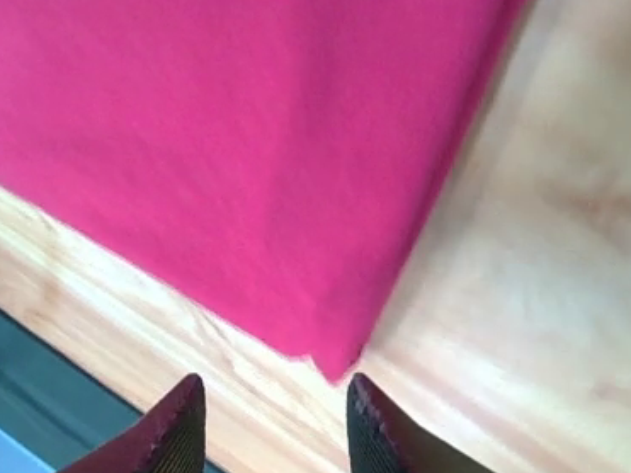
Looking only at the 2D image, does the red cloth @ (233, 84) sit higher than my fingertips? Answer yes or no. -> Yes.
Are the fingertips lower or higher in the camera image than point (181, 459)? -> In the camera image, the fingertips appear higher than point (181, 459).
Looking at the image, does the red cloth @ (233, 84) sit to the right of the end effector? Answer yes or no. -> no
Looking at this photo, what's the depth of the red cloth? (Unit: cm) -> 16.1 cm or so.
